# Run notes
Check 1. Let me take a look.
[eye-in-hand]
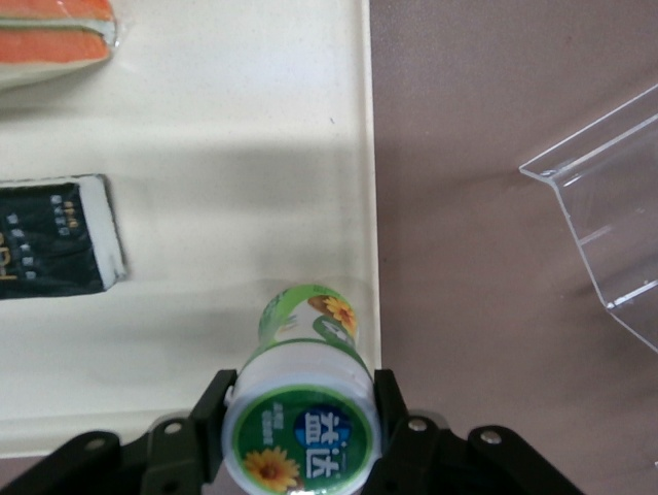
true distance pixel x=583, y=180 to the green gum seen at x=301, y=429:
7 in.
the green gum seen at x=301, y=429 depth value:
5 in.
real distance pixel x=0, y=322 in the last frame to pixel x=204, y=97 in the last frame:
7 in.
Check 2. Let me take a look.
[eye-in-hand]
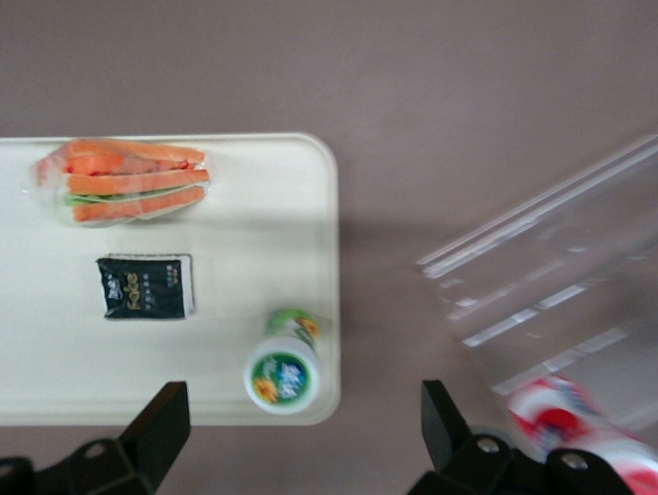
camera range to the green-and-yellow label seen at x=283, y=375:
11 in.
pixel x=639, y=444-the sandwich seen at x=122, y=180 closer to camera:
Pixel x=639, y=444.
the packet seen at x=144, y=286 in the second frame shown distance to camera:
13 in.
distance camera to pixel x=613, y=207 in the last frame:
14 in.
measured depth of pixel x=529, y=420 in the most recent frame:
10 in.
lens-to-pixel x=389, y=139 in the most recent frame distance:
13 in.
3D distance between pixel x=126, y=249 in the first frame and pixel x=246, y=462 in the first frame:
5 in.
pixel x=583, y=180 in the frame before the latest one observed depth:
8 in.
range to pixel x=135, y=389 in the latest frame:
15 in.
